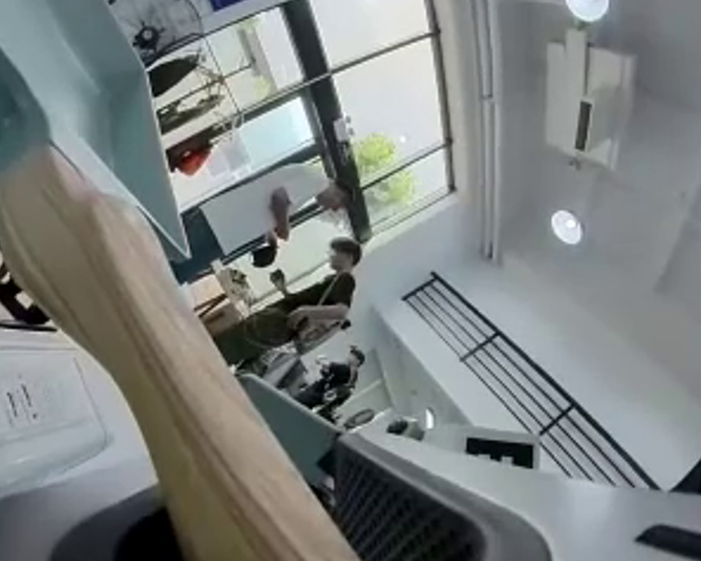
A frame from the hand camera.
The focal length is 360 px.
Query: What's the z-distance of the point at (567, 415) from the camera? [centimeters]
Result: approximately 449.5 cm
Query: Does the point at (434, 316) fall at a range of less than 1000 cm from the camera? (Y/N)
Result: Y
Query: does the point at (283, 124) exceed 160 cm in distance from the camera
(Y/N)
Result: Y
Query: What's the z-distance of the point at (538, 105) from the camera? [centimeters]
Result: approximately 452.4 cm
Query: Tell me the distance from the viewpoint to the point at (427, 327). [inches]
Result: approximately 228.6 in
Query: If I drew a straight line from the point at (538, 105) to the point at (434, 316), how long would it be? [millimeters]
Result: approximately 3592 mm
